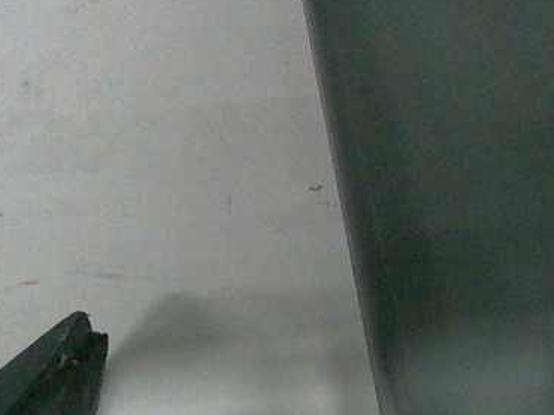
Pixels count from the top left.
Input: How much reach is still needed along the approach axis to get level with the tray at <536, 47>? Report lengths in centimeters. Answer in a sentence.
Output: The tray at <536, 47> lies ahead of the gripper tips, along the gripper axis, by 7.6 cm.
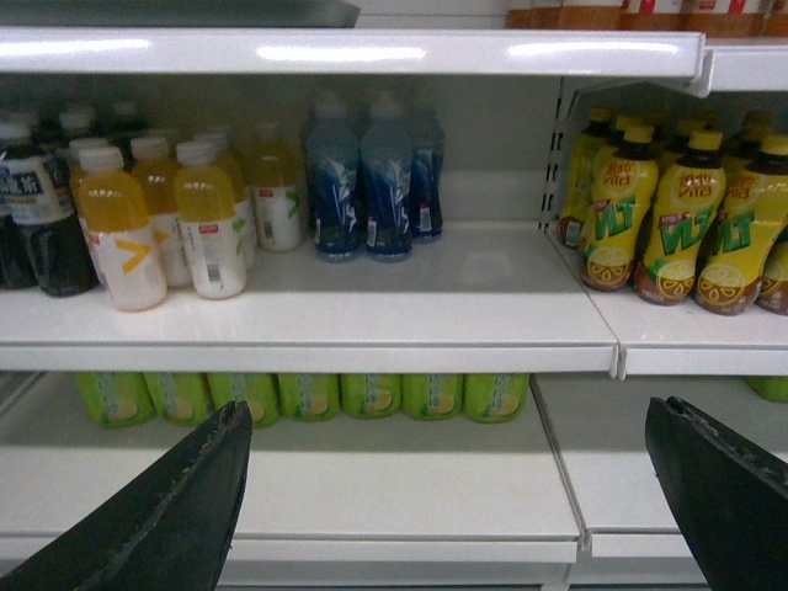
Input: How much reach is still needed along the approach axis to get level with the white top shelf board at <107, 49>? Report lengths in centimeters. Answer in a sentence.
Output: The white top shelf board at <107, 49> lies ahead of the gripper tips, along the gripper axis, by 36.0 cm.
